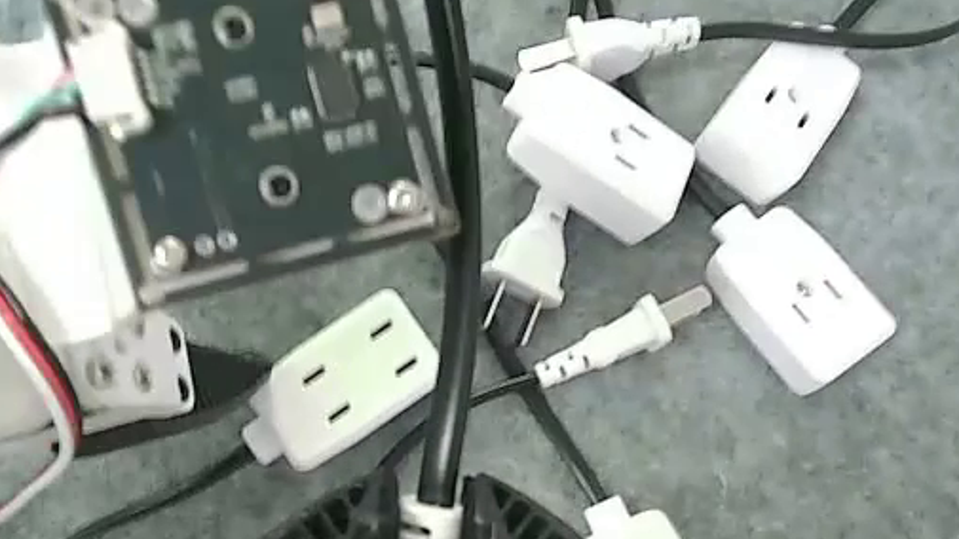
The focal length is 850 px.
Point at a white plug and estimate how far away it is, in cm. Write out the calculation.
Location: (792, 295)
Opposite edges: (728, 214), (852, 365)
Apparent size = sqrt((852 - 728)^2 + (365 - 214)^2) = 195 px
Real size: about 5.6 cm
Distance = focal length * real size / apparent size = 850 * 5.6 / 195 = 24.4 cm
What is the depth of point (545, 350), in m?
0.26
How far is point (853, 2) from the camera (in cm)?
27.2
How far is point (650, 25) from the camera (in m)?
0.25
